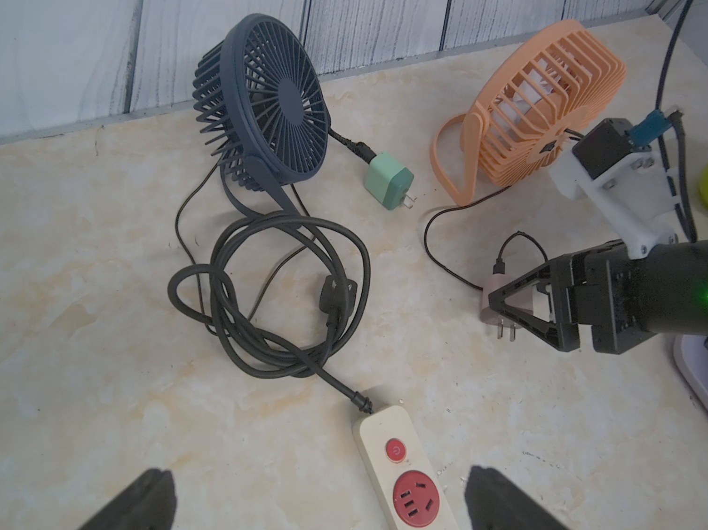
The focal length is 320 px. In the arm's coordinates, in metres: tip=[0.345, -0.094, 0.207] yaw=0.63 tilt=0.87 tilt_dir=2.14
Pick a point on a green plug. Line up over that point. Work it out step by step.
Green plug: pixel (389, 177)
Going straight down, the gripper lands at: (293, 450)
Error right in the picture ≈ 0.095 m
Error up in the picture ≈ 0.244 m
Picture right, in the arm's axes = (cos(yaw), sin(yaw)) = (cos(0.63), sin(0.63)) = (0.808, 0.589)
Picture up, in the arm's axes = (-sin(yaw), cos(yaw)) = (-0.589, 0.808)
Move = error right × picture right + error up × picture up = 0.095 × (0.808, 0.589) + 0.244 × (-0.589, 0.808) = (-0.067, 0.253) m
Goal = tip + move = (0.345, -0.094) + (-0.067, 0.253) = (0.278, 0.159) m
Distance to move = √((-0.067)² + 0.253²) = 0.262 m
Lined up before the move (within 0.02 m)? 0.262 ≥ 0.02, so no
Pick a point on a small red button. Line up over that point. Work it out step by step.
Small red button: pixel (395, 451)
Going straight down, the gripper lands at: (293, 450)
Error right in the picture ≈ 0.080 m
Error up in the picture ≈ 0.001 m
Picture right, in the arm's axes = (cos(yaw), sin(yaw)) = (cos(0.63), sin(0.63)) = (0.808, 0.589)
Picture up, in the arm's axes = (-sin(yaw), cos(yaw)) = (-0.589, 0.808)
Move = error right × picture right + error up × picture up = 0.080 × (0.808, 0.589) + 0.001 × (-0.589, 0.808) = (0.064, 0.048) m
Goal = tip + move = (0.345, -0.094) + (0.064, 0.048) = (0.409, -0.046) m
Distance to move = √(0.064² + 0.048²) = 0.080 m
Lined up before the move (within 0.02 m)? 0.080 ≥ 0.02, so no
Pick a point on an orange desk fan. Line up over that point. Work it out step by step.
Orange desk fan: pixel (555, 83)
Going straight down, the gripper lands at: (293, 450)
Error right in the picture ≈ 0.218 m
Error up in the picture ≈ 0.275 m
Picture right, in the arm's axes = (cos(yaw), sin(yaw)) = (cos(0.63), sin(0.63)) = (0.808, 0.589)
Picture up, in the arm's axes = (-sin(yaw), cos(yaw)) = (-0.589, 0.808)
Move = error right × picture right + error up × picture up = 0.218 × (0.808, 0.589) + 0.275 × (-0.589, 0.808) = (0.014, 0.351) m
Goal = tip + move = (0.345, -0.094) + (0.014, 0.351) = (0.359, 0.257) m
Distance to move = √(0.014² + 0.351²) = 0.351 m
Lined up before the move (within 0.02 m)? 0.351 ≥ 0.02, so no
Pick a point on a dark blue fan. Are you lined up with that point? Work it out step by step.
Dark blue fan: pixel (258, 92)
Going straight down, the gripper lands at: (293, 450)
Error right in the picture ≈ -0.037 m
Error up in the picture ≈ 0.261 m
Picture right, in the arm's axes = (cos(yaw), sin(yaw)) = (cos(0.63), sin(0.63)) = (0.808, 0.589)
Picture up, in the arm's axes = (-sin(yaw), cos(yaw)) = (-0.589, 0.808)
Move = error right × picture right + error up × picture up = -0.037 × (0.808, 0.589) + 0.261 × (-0.589, 0.808) = (-0.184, 0.189) m
Goal = tip + move = (0.345, -0.094) + (-0.184, 0.189) = (0.161, 0.095) m
Distance to move = √((-0.184)² + 0.189²) = 0.264 m
Lined up (within 0.02 m)? 0.264 ≥ 0.02, so no
